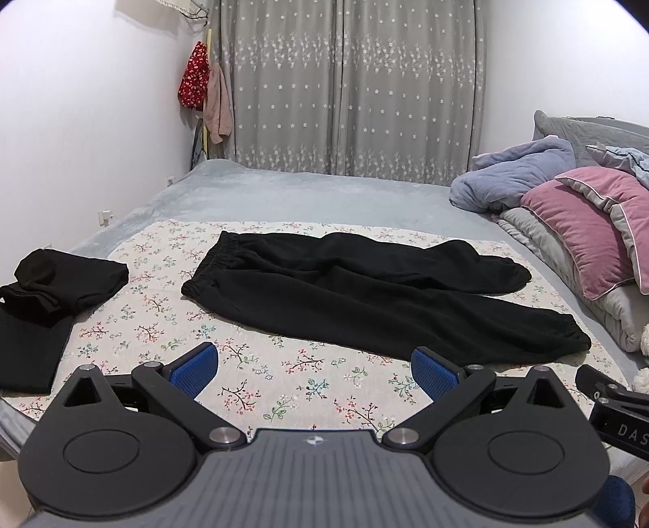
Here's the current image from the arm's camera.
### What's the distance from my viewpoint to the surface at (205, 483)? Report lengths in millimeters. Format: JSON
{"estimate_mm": 47}

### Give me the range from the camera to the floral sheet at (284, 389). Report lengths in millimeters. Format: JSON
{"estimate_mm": 340}

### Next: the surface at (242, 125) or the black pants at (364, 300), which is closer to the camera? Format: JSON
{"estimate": "black pants at (364, 300)"}

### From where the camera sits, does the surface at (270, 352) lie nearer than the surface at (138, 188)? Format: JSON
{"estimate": true}

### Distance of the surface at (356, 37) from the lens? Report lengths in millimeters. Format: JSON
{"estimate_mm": 1754}

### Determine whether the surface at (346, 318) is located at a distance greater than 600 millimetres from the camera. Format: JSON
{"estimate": false}

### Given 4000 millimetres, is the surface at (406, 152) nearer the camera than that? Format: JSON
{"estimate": true}

